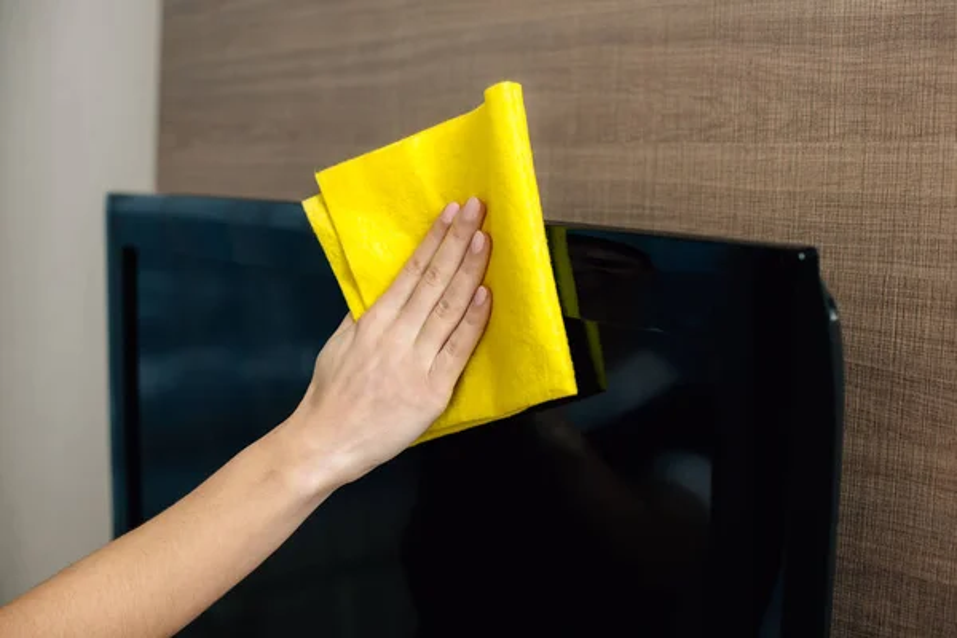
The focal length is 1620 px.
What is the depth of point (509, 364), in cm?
92.9
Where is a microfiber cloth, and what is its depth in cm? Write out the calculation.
Position in the image: (514, 224)
Edges: (405, 141), (536, 402)
Size in pixels = √((536 - 405)² + (402 - 141)²) = 292 px
Actual size ≈ 17.0 cm
Distance = focal length · actual size / size in pixels = 1620 · 17.0 / 292 = 94.3 cm
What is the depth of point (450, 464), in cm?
104.3
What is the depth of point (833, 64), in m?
0.978
